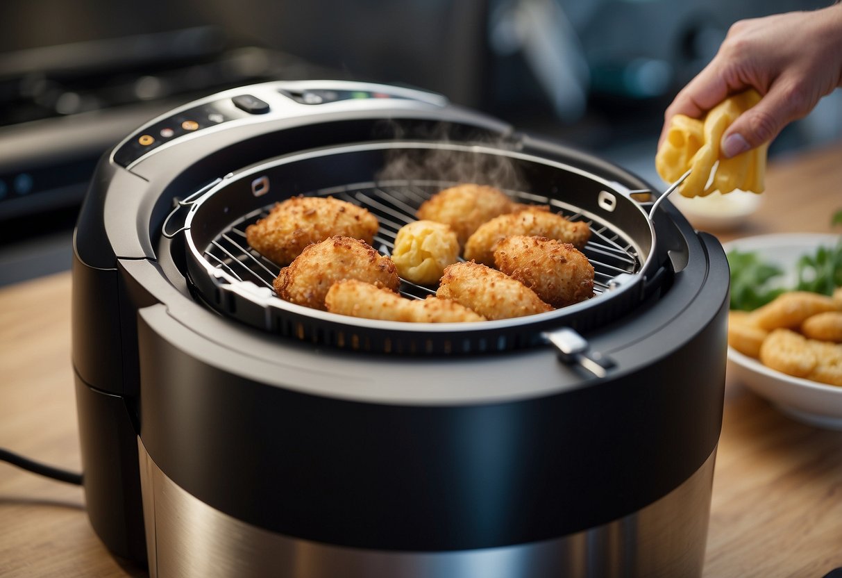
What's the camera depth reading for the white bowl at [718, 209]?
Estimated at 1.099 metres.
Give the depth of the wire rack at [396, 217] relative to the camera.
Approximately 0.799 metres.
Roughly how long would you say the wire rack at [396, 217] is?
Approximately 0.234 metres.
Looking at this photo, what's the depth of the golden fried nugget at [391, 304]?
0.633 metres from the camera.
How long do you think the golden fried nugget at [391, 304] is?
My estimate is 0.077 metres.
